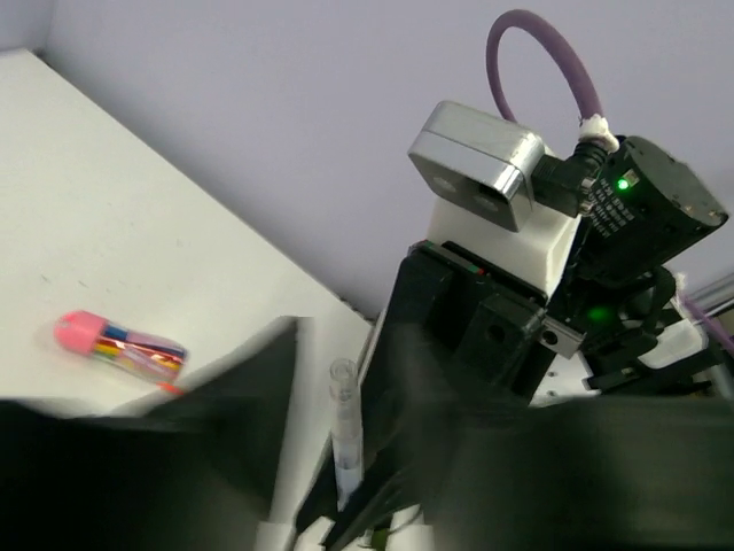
Q1. What's the approach-axis offset to the pink-capped tube located at <120, 342> from the fingertips? Report lengths in inches. Digits only.
A1. 6.7

Q2. Tell me the sideways offset of the pink-capped tube located at <120, 342> relative to the end effector. Report lengths in inches.
A2. left 10.3

